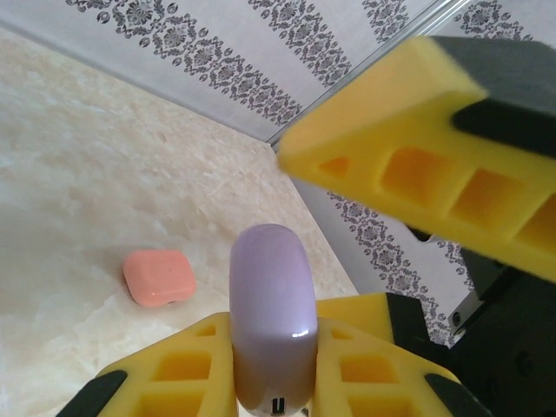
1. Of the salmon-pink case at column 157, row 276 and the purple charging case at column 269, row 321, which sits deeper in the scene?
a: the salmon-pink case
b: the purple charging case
a: the salmon-pink case
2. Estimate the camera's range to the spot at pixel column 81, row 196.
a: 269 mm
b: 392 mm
a: 269 mm
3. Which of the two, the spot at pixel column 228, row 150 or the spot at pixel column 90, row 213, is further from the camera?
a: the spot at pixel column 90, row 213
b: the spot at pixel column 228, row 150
b: the spot at pixel column 228, row 150
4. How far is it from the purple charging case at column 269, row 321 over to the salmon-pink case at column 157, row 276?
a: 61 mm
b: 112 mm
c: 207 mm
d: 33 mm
c: 207 mm
